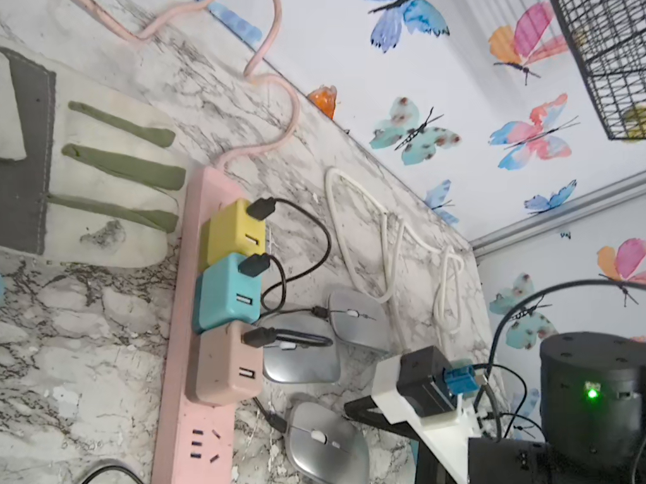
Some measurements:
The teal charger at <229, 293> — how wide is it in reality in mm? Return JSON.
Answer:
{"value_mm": 41}
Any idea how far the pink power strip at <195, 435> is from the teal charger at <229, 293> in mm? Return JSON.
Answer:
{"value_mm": 85}
